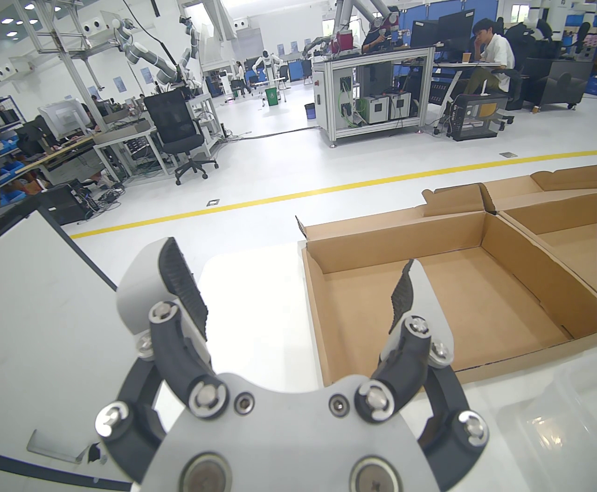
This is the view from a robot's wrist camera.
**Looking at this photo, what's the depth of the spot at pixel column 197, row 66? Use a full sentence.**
The distance from the camera to the spot at pixel column 197, row 66 comes out to 3.68 m.

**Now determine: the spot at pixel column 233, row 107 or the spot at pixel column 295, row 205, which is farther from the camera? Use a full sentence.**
Comparing how far the spot at pixel column 233, row 107 and the spot at pixel column 295, row 205 are from the camera, the farther is the spot at pixel column 233, row 107.

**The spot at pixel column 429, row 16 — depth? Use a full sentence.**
In this image, the depth of the spot at pixel column 429, row 16 is roughly 3.08 m.

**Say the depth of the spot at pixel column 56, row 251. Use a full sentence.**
The distance from the camera to the spot at pixel column 56, row 251 is 0.40 m.

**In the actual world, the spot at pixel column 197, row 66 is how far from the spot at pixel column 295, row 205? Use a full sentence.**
The spot at pixel column 197, row 66 and the spot at pixel column 295, row 205 sit about 3.66 m from each other.

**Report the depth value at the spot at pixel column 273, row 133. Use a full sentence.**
Measured from the camera, the spot at pixel column 273, row 133 is 3.83 m away.

